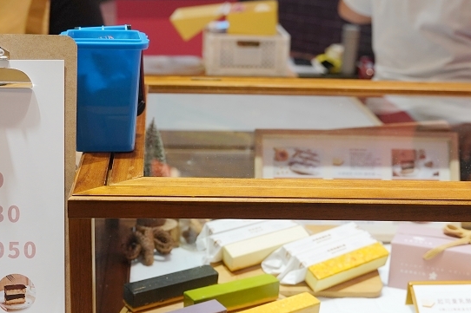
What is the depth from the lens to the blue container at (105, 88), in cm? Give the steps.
Edge pixels: (106, 25), (106, 152)
True size across the line of sight ~ 13.0 cm
Size in the image = 152 - 25 = 127 px
Focal length ~ 810 px
Depth = focal length * true size / size in the image = 810 * 13.0 / 127 = 82.9 cm
